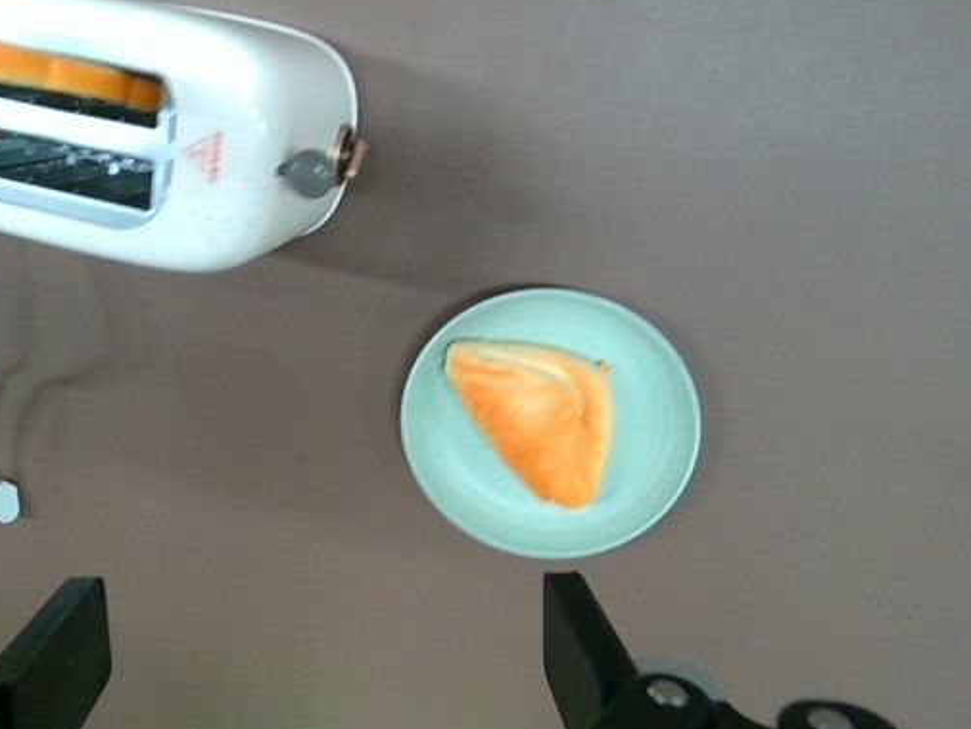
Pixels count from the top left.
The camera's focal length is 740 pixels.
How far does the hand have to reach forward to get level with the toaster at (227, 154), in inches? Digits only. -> 8.3
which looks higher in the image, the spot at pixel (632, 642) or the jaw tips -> the jaw tips
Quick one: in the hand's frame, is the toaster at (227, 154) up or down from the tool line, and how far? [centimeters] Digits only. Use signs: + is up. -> 10.3
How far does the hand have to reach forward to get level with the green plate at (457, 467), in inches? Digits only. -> 14.9
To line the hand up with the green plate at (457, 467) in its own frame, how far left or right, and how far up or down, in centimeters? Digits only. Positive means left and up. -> (-6.5, -10.8)
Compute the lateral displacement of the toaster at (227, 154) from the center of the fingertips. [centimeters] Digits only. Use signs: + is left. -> 6.4
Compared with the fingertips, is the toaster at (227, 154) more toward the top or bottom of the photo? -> top
